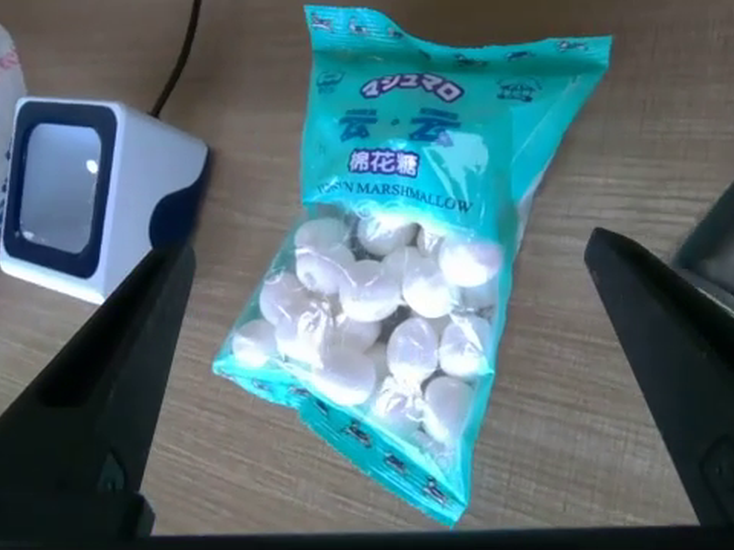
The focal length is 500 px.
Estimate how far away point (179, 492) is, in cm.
28.5
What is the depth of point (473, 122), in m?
0.191
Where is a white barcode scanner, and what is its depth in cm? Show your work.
Position in the image: (104, 167)
Opposite edges: (88, 300), (117, 102)
Size in the image = √((117 - 88)² + (300 - 102)²) = 200 px
Real size ≈ 10.2 cm
Distance from the camera = focal length · real size / size in the image = 500 · 10.2 / 200 = 25.5 cm
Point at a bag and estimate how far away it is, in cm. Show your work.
Position in the image: (367, 333)
Opposite edges: (328, 440), (453, 47)
Size in the image = √((453 - 328)² + (440 - 47)²) = 412 px
Real size ≈ 17.4 cm
Distance from the camera = focal length · real size / size in the image = 500 · 17.4 / 412 = 21.1 cm
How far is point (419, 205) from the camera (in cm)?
19.8
